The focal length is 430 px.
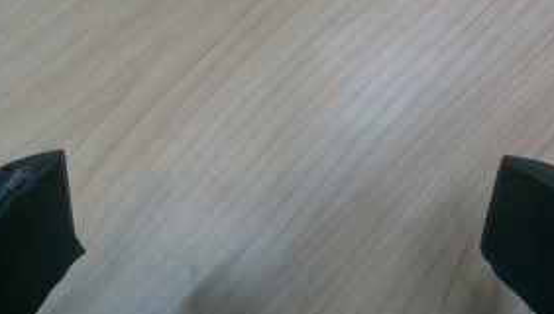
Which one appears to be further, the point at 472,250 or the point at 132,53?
the point at 132,53

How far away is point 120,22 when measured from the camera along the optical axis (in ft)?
0.573

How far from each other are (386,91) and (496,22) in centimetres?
4.1

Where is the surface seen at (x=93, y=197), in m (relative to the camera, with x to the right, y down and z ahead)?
(-0.061, 0.013, 0.137)

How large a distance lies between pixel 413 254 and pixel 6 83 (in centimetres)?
17.1

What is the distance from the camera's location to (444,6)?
146mm

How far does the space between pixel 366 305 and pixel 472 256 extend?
29 millimetres

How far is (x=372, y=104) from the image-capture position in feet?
0.439

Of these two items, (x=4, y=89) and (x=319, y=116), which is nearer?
(x=319, y=116)

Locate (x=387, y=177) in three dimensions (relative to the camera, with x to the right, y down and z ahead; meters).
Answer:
(0.030, 0.006, 0.122)

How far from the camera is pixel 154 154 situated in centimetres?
14.0

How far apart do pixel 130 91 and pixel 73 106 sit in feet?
0.079

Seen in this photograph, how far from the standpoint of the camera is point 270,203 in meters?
0.125

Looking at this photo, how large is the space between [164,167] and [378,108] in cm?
7.0

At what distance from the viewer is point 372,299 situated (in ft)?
0.356

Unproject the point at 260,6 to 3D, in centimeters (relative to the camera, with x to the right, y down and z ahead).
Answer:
(-0.7, -5.7, 16.3)

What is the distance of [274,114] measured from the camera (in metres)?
0.139

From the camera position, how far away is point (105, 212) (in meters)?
0.133

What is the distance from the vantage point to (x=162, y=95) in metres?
0.152

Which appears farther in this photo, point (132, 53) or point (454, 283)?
point (132, 53)

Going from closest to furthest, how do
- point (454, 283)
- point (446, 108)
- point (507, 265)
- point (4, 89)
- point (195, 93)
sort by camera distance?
point (507, 265) → point (454, 283) → point (446, 108) → point (195, 93) → point (4, 89)

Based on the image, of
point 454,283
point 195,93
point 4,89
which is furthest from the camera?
point 4,89

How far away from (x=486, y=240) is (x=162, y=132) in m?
0.101
